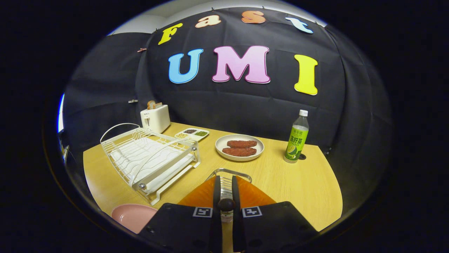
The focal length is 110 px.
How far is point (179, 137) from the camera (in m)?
0.514
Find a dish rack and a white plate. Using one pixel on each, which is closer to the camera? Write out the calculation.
Dish rack: pixel (170, 155), depth ≈ 37.5 cm
White plate: pixel (233, 137), depth ≈ 51.9 cm
Compare the depths: 37.5 < 51.9
Closer to the camera: dish rack
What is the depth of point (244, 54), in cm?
50.2
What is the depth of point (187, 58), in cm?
59.4
